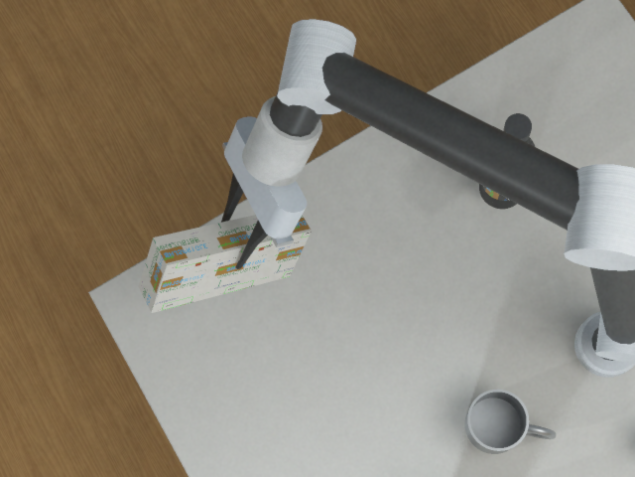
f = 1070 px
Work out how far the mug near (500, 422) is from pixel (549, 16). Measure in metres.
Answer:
A string stretched from the mug near (500, 422) to pixel (549, 16) would measure 1.05 m.
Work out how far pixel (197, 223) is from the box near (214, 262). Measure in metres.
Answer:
A string stretched from pixel (197, 223) to the box near (214, 262) would measure 0.90 m.
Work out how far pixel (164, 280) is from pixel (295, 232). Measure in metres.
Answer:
A string stretched from pixel (164, 280) to pixel (295, 232) would measure 0.16 m.
